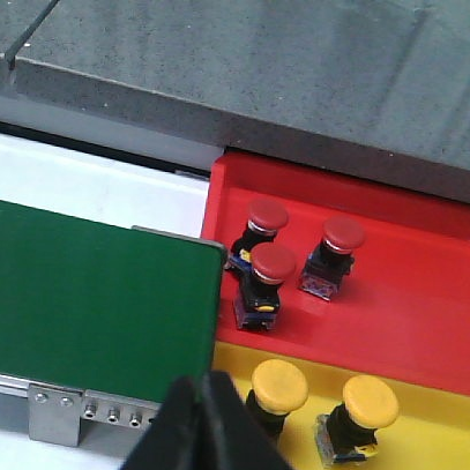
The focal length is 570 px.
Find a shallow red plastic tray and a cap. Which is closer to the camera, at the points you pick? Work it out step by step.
Shallow red plastic tray: pixel (434, 308), depth ≈ 55.4 cm
Cap: pixel (277, 380), depth ≈ 37.3 cm
Compare the depths: 37.3 < 55.4
Closer to the camera: cap
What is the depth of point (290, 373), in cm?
37.9
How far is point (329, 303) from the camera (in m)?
0.535
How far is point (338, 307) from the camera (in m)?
0.533
